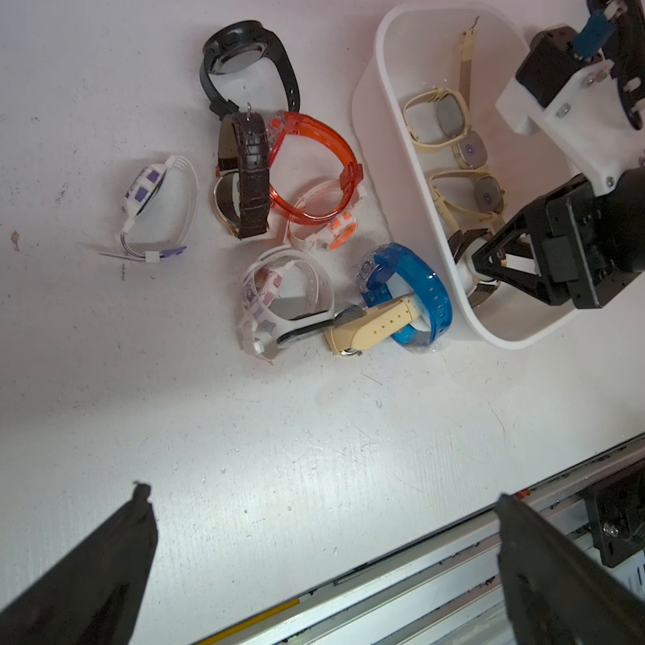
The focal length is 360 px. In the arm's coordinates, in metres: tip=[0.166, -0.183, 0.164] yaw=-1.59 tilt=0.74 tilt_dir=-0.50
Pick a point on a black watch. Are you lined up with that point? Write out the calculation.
Black watch: at (242, 43)
Where the gripper would land, going straight down: (227, 440)
Error right in the image ≈ -0.009 m, after correcting for the viewing angle (in raw pixels, the point is right of the landing spot)
Error up in the image ≈ 0.236 m
Image right, in the arm's axes = (cos(yaw), sin(yaw)) = (cos(-1.59), sin(-1.59)) = (-0.019, -1.000)
Image up, in the arm's axes = (-sin(yaw), cos(yaw)) = (1.000, -0.019)
Move = error right × image right + error up × image up = -0.009 × (-0.019, -1.000) + 0.236 × (1.000, -0.019) = (0.236, 0.005) m
New position = tip + move = (0.166, -0.183) + (0.236, 0.005) = (0.402, -0.178) m
Length of the move = √(0.236² + 0.005²) = 0.236 m
Lined up (within 0.02 m)? 0.236 ≥ 0.02, so no
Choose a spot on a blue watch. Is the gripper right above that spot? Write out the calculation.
Blue watch: at (392, 258)
Where the gripper would land, going straight down: (227, 440)
Error right in the image ≈ 0.099 m
Error up in the image ≈ 0.113 m
Image right, in the arm's axes = (cos(yaw), sin(yaw)) = (cos(-1.59), sin(-1.59)) = (-0.019, -1.000)
Image up, in the arm's axes = (-sin(yaw), cos(yaw)) = (1.000, -0.019)
Move = error right × image right + error up × image up = 0.099 × (-0.019, -1.000) + 0.113 × (1.000, -0.019) = (0.111, -0.101) m
New position = tip + move = (0.166, -0.183) + (0.111, -0.101) = (0.277, -0.284) m
Length of the move = √(0.111² + (-0.101)²) = 0.150 m
Lined up (within 0.02 m)? 0.150 ≥ 0.02, so no
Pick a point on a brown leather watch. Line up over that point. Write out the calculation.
Brown leather watch: at (242, 171)
Where the gripper would land, going straight down: (227, 440)
Error right in the image ≈ -0.008 m, after correcting for the viewing angle (in raw pixels, the point is right of the landing spot)
Error up in the image ≈ 0.145 m
Image right, in the arm's axes = (cos(yaw), sin(yaw)) = (cos(-1.59), sin(-1.59)) = (-0.019, -1.000)
Image up, in the arm's axes = (-sin(yaw), cos(yaw)) = (1.000, -0.019)
Move = error right × image right + error up × image up = -0.008 × (-0.019, -1.000) + 0.145 × (1.000, -0.019) = (0.145, 0.005) m
New position = tip + move = (0.166, -0.183) + (0.145, 0.005) = (0.311, -0.178) m
Length of the move = √(0.145² + 0.005²) = 0.145 m
Already lined up (within 0.02 m)? 0.145 ≥ 0.02, so no
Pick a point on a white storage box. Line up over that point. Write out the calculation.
White storage box: at (414, 63)
Where the gripper would land, going straight down: (227, 440)
Error right in the image ≈ 0.136 m
Error up in the image ≈ 0.282 m
Image right, in the arm's axes = (cos(yaw), sin(yaw)) = (cos(-1.59), sin(-1.59)) = (-0.019, -1.000)
Image up, in the arm's axes = (-sin(yaw), cos(yaw)) = (1.000, -0.019)
Move = error right × image right + error up × image up = 0.136 × (-0.019, -1.000) + 0.282 × (1.000, -0.019) = (0.279, -0.141) m
New position = tip + move = (0.166, -0.183) + (0.279, -0.141) = (0.445, -0.324) m
Length of the move = √(0.279² + (-0.141)²) = 0.313 m
Already lined up (within 0.02 m)? 0.313 ≥ 0.02, so no
